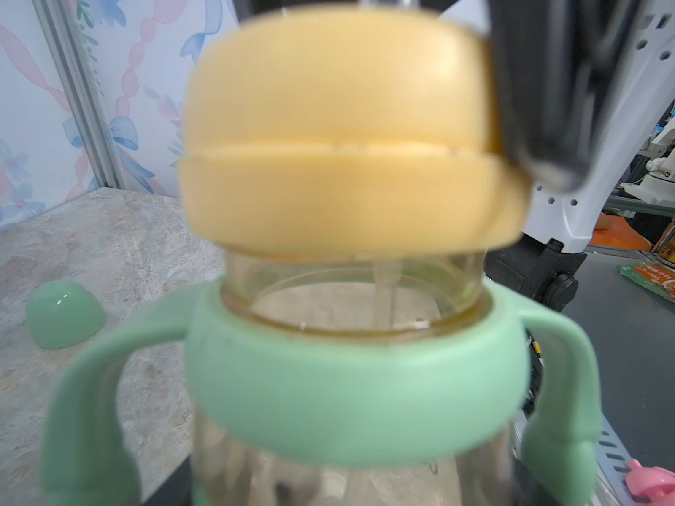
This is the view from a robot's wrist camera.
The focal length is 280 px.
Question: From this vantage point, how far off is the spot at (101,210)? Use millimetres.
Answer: About 537 mm from the camera.

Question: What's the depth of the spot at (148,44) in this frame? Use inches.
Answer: The depth is 21.2 in.

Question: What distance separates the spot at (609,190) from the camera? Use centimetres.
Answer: The spot at (609,190) sits about 23.4 cm away.

